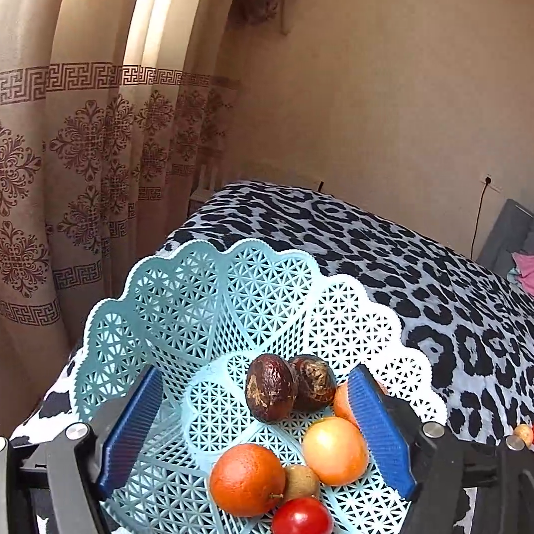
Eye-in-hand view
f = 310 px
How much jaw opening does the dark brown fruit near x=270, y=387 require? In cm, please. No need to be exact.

3 cm

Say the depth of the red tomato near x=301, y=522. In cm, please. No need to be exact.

11 cm

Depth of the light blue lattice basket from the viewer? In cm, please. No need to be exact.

20 cm

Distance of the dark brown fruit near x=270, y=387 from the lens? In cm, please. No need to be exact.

16 cm

